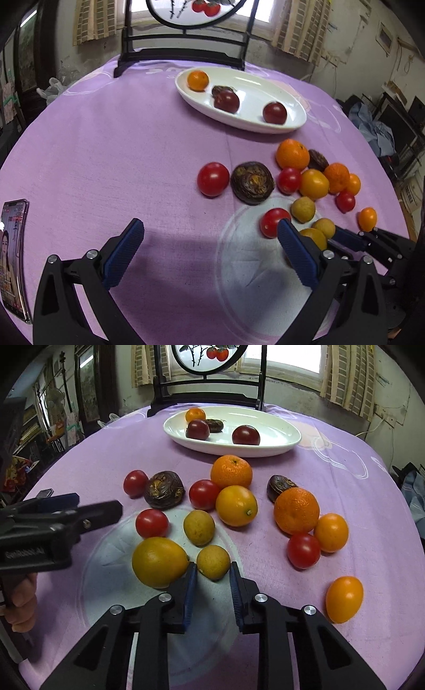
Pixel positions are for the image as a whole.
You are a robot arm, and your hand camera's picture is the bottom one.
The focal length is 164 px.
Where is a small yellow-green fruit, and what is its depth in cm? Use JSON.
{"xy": [212, 558], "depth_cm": 11.2}
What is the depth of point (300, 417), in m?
0.376
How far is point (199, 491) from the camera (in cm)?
15.1
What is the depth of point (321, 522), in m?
0.125
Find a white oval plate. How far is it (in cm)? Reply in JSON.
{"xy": [265, 451], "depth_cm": 19.1}
